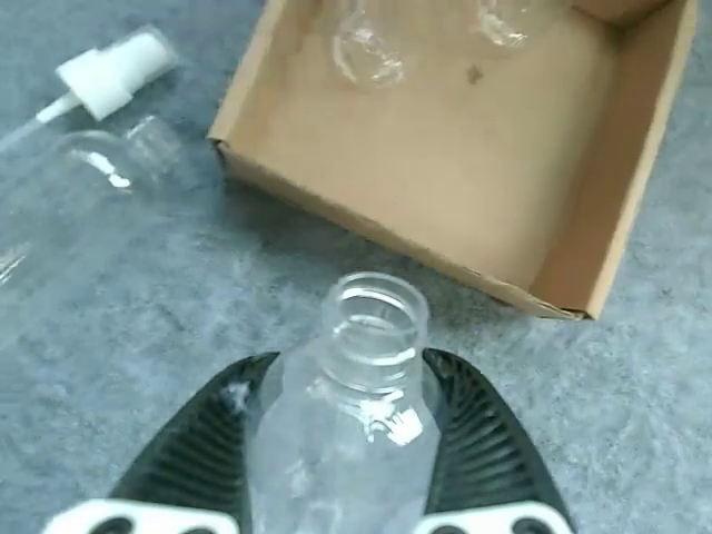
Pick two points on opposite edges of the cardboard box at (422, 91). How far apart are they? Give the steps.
Actual size ≈ 16.0 cm
Opposite edges: (255, 34), (650, 169)
Apparent size = √((650 - 255)² + (169 - 34)²) = 417 px
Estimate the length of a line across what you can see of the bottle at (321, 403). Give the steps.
Actual size ≈ 3.8 cm
Opposite edges: (257, 403), (437, 403)
Apparent size = 437 - 257 = 180 px
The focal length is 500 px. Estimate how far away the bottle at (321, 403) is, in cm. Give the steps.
Depth = focal length · actual size / apparent size = 500 · 3.8 / 180 = 10.6 cm
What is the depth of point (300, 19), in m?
0.221
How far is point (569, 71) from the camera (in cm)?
24.2
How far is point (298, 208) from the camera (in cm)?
21.4
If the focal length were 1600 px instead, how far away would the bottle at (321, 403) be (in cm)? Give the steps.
Depth = focal length · actual size / apparent size = 1600 · 3.8 / 180 = 33.8 cm
